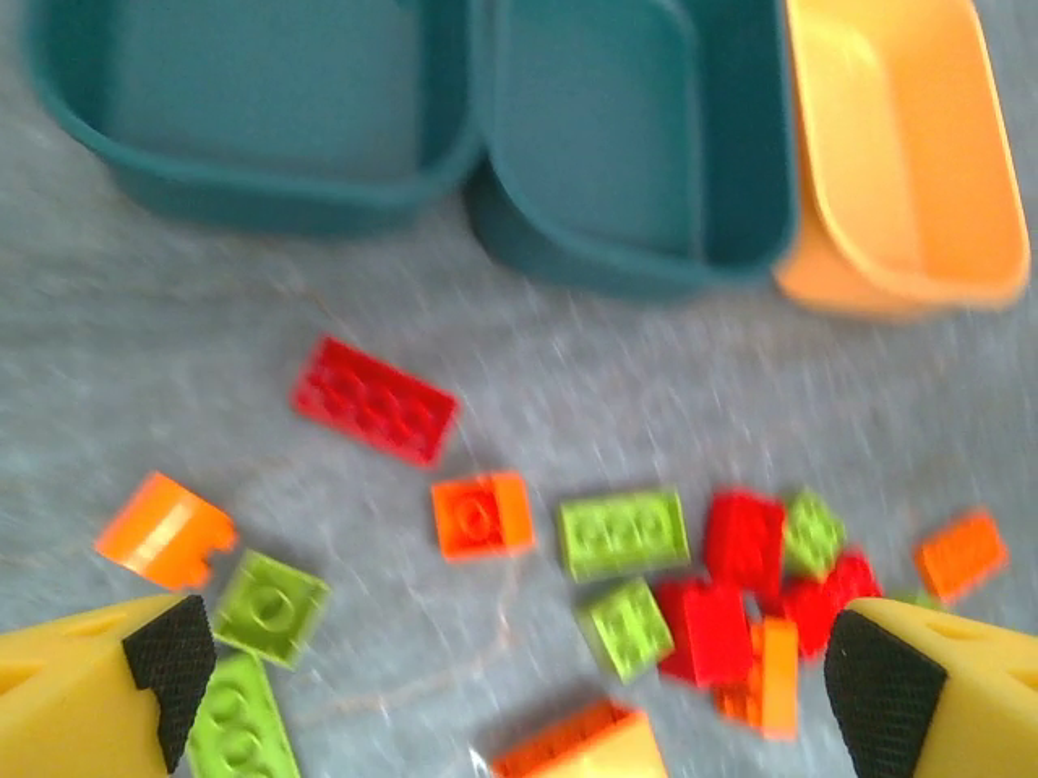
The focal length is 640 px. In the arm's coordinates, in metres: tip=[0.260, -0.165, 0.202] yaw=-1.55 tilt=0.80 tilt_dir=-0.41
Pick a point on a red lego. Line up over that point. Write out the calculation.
Red lego: at (347, 389)
Going straight down, the gripper lands at: (347, 583)
Error right in the image ~ -0.006 m
Error up in the image ~ 0.078 m
Image right, in the arm's axes = (cos(yaw), sin(yaw)) = (cos(-1.55), sin(-1.55)) = (0.021, -1.000)
Image up, in the arm's axes = (-sin(yaw), cos(yaw)) = (1.000, 0.021)
Move = error right * image right + error up * image up = -0.006 * (0.021, -1.000) + 0.078 * (1.000, 0.021) = (0.078, 0.008) m
Goal = tip + move = (0.260, -0.165) + (0.078, 0.008) = (0.338, -0.157) m
Length of the move = sqrt(0.078**2 + 0.008**2) = 0.078 m
Lined up to begin with (within 0.02 m)? 0.078 >= 0.02, so no
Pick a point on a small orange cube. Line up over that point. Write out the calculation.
Small orange cube: at (167, 530)
Going straight down, the gripper lands at: (347, 583)
Error right in the image ~ -0.067 m
Error up in the image ~ 0.020 m
Image right, in the arm's axes = (cos(yaw), sin(yaw)) = (cos(-1.55), sin(-1.55)) = (0.021, -1.000)
Image up, in the arm's axes = (-sin(yaw), cos(yaw)) = (1.000, 0.021)
Move = error right * image right + error up * image up = -0.067 * (0.021, -1.000) + 0.020 * (1.000, 0.021) = (0.019, 0.067) m
Goal = tip + move = (0.260, -0.165) + (0.019, 0.067) = (0.279, -0.098) m
Length of the move = sqrt(0.019**2 + 0.067**2) = 0.070 m
Lined up to begin with (within 0.02 m)? 0.070 >= 0.02, so no
